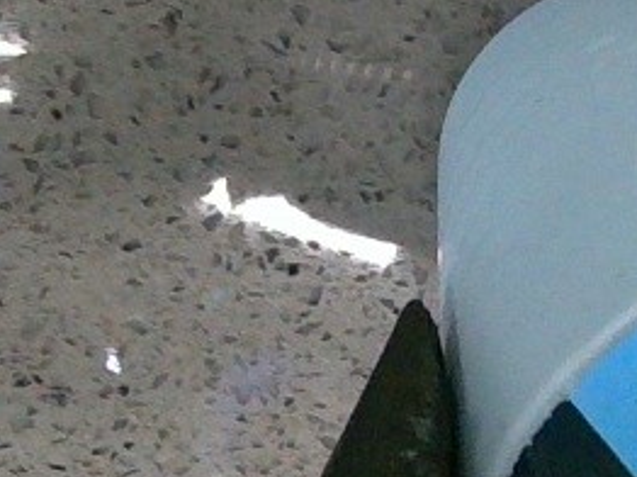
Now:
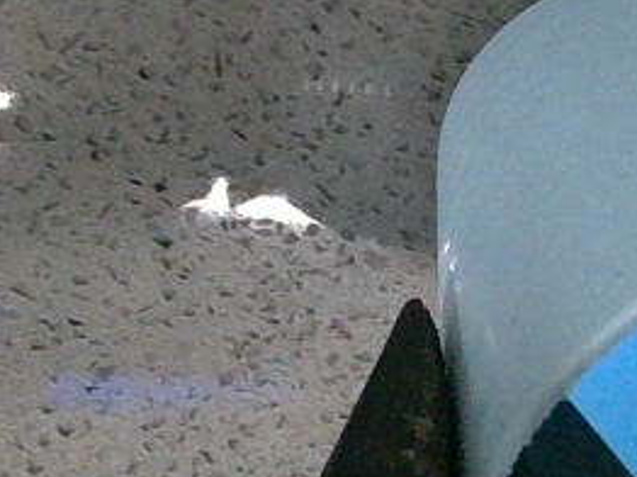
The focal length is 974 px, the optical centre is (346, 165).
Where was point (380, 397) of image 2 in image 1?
on the gripper
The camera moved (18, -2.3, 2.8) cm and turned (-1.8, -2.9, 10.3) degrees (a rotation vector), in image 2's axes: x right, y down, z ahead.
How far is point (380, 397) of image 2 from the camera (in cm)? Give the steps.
Same point in image 1: it moves with the camera, so can't triangulate
Estimated depth: about 8.2 cm
